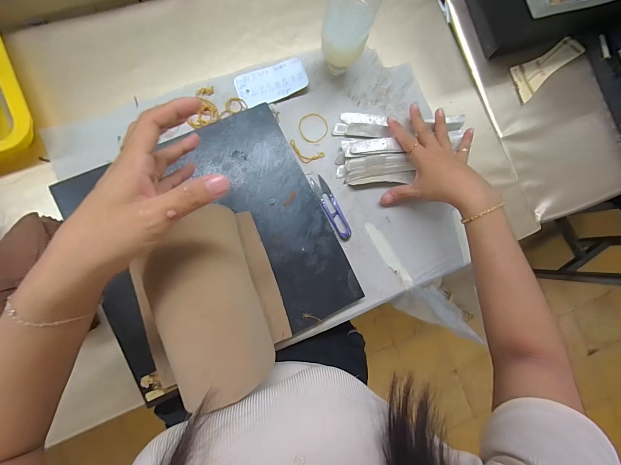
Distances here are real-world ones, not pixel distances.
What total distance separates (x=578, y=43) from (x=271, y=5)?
20.58 inches

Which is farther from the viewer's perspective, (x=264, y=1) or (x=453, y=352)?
(x=453, y=352)

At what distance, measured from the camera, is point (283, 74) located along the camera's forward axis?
0.445 m

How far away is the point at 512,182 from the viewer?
48.4cm

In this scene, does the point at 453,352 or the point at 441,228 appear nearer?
the point at 441,228

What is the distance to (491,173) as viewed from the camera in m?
0.493

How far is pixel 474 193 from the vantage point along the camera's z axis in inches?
14.13

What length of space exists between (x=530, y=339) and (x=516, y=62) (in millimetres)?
450

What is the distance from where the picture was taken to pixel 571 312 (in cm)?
136.2

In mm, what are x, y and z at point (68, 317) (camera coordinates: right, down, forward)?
(-172, 60, 215)

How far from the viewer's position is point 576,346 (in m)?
1.354

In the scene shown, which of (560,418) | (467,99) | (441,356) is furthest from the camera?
(441,356)

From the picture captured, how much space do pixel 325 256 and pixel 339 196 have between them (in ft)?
0.309

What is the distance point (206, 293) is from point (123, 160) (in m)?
0.127

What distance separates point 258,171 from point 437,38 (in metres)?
0.377

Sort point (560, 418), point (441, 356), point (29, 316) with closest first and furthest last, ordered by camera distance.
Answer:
point (29, 316), point (560, 418), point (441, 356)

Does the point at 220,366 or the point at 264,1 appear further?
the point at 264,1

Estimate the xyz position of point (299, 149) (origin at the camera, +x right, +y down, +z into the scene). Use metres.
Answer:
(-0.017, -0.122, 0.445)

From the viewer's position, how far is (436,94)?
1.607ft

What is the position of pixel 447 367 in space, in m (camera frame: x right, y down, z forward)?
(0.540, 0.534, 1.192)

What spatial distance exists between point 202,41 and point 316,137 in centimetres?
22.2

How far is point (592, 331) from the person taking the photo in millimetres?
1308

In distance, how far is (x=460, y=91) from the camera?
1.616ft
